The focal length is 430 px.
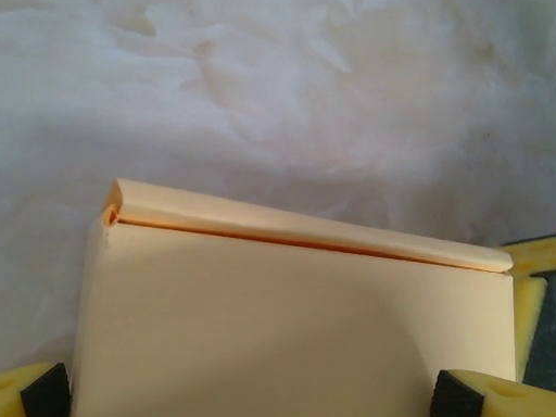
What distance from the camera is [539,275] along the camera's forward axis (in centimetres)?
11.6

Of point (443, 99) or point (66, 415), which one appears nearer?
point (66, 415)

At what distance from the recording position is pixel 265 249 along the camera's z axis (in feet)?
0.28

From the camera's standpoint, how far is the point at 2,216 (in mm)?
99

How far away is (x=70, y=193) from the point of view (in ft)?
0.35

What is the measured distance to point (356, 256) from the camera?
0.10 metres

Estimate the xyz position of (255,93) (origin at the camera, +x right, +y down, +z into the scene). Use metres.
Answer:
(-0.007, -0.037, 0.139)

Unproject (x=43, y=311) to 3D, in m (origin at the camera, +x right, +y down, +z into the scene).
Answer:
(-0.057, 0.025, 0.099)

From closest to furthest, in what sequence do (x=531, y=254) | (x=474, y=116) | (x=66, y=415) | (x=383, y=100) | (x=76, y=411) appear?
(x=76, y=411)
(x=66, y=415)
(x=531, y=254)
(x=383, y=100)
(x=474, y=116)

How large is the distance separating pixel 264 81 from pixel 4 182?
0.08 metres

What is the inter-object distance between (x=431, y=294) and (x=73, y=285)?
0.289ft

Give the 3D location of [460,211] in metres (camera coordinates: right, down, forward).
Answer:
(0.072, 0.001, 0.172)

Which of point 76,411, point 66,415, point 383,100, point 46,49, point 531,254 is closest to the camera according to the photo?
point 76,411

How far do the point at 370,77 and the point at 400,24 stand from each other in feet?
0.10

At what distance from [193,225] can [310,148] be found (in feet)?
0.24

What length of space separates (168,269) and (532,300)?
0.10m

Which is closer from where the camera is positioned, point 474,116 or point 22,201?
point 22,201

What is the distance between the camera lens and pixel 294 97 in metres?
0.15

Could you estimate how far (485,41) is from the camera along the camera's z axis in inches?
7.85

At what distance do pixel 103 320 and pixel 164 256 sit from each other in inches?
0.59

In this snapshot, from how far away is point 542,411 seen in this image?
0.07 metres

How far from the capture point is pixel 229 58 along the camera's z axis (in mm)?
137
